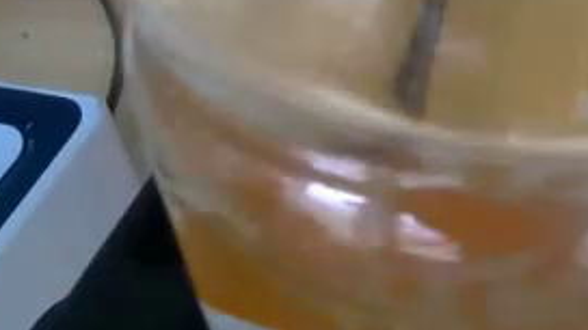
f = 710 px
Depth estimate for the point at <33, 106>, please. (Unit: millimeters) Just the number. 217
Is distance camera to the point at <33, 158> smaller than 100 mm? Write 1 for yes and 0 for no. 0
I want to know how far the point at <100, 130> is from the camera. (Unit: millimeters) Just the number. 211
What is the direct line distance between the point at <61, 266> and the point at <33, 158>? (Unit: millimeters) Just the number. 29
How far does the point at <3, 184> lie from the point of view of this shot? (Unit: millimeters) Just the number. 198
